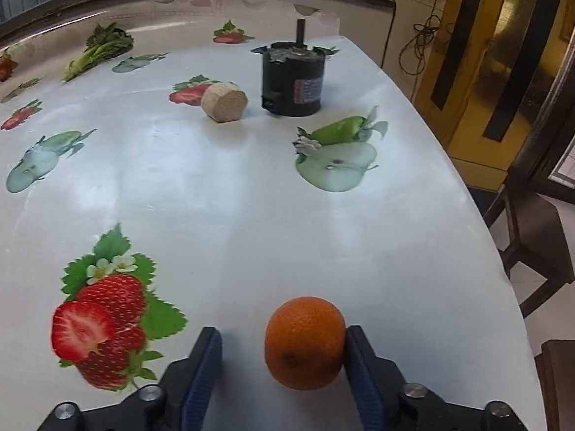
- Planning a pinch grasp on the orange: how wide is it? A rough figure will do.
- 3 cm.
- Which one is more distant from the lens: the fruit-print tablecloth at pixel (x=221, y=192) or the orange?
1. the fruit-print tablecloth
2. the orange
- 1
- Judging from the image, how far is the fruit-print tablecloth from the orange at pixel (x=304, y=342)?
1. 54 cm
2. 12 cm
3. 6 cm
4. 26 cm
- 2
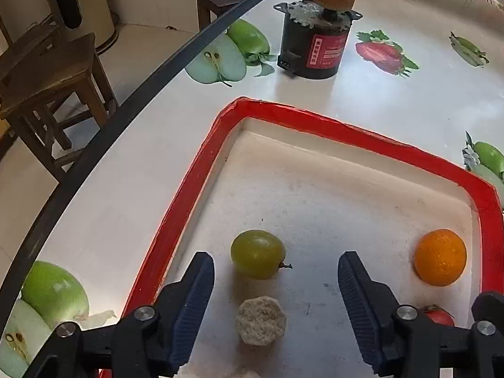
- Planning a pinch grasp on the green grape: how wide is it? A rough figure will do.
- 3 cm.
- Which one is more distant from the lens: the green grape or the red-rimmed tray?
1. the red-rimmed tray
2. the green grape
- 1
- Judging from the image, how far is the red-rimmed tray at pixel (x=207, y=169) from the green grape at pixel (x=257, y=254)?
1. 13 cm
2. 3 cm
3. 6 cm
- 3
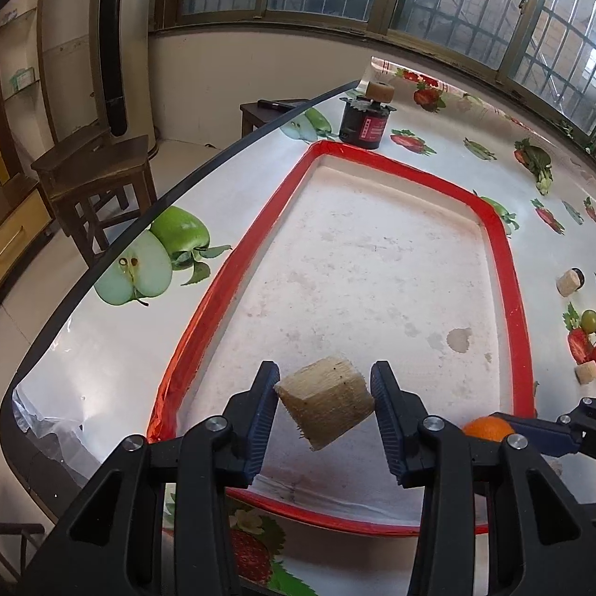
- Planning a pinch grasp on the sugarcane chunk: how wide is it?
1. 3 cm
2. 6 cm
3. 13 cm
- 1
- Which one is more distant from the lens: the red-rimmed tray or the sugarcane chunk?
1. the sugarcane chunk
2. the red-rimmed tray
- 2
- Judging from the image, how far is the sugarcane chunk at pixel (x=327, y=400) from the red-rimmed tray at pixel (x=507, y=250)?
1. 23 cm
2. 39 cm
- 1
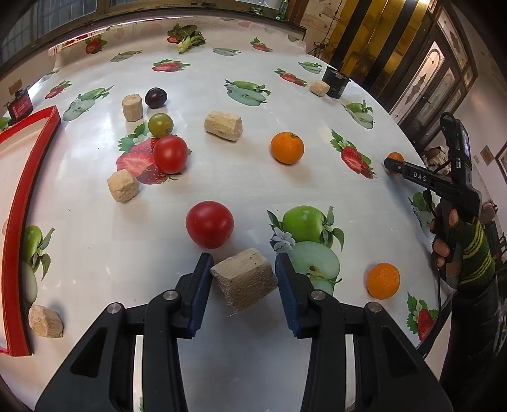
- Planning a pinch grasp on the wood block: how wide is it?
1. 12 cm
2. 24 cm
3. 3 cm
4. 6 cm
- 3
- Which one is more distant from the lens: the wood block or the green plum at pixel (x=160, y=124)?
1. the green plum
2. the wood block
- 1
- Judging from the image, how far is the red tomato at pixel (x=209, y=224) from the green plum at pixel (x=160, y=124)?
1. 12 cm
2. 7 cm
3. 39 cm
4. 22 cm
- 1
